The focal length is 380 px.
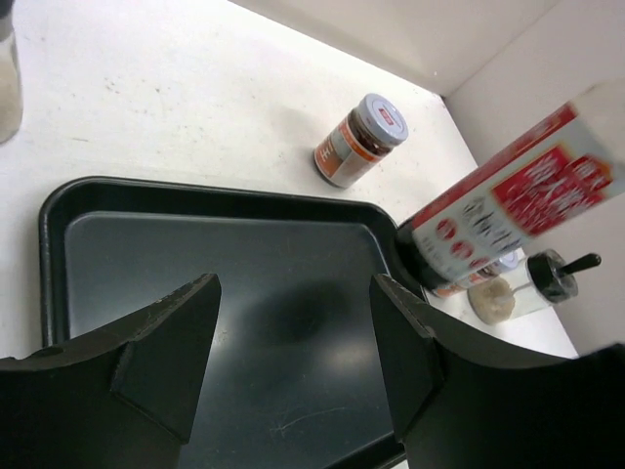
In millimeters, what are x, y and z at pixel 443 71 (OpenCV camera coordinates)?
(294, -357, 803)

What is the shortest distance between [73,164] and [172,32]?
21.6 centimetres

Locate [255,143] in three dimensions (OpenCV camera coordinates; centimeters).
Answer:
(-5.3, -10.2, 40.2)

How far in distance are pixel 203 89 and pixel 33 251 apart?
0.238m

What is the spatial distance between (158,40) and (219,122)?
0.108 m

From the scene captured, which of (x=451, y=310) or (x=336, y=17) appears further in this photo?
(x=336, y=17)

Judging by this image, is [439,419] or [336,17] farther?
[336,17]

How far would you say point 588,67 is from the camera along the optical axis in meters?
0.668

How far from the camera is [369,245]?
0.434 meters

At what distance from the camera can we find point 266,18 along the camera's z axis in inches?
21.30

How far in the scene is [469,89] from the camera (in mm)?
842

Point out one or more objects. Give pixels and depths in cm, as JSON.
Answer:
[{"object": "silver-lidded jar", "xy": [360, 140], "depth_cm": 39.3}]

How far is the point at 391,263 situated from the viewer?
429 mm

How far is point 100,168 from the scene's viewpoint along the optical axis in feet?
0.942

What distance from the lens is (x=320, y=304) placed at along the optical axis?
351mm

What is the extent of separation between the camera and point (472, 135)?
83.8 cm

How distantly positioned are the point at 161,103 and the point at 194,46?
0.364ft

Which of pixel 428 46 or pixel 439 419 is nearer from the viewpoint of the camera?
pixel 439 419
